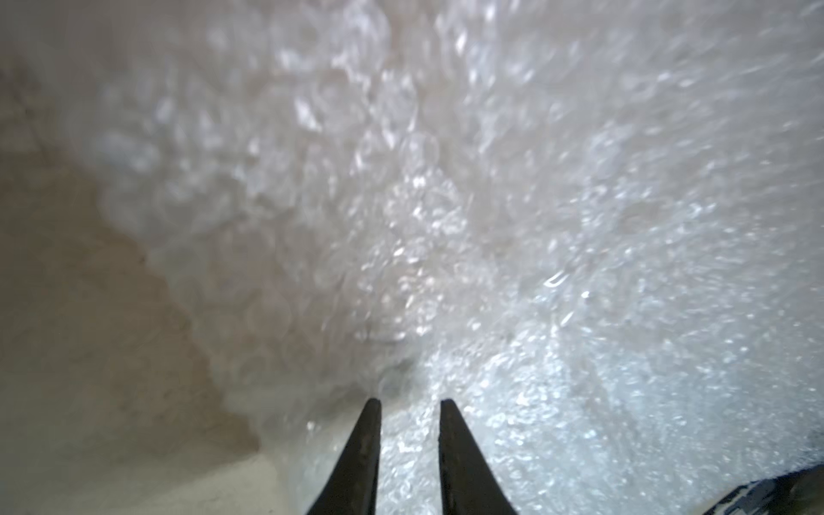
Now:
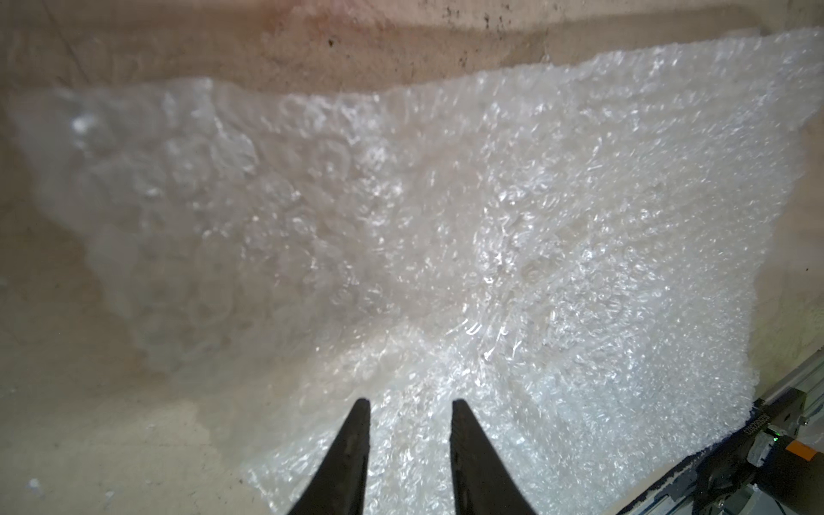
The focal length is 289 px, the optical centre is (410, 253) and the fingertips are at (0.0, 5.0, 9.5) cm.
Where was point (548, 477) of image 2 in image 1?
[613, 484]
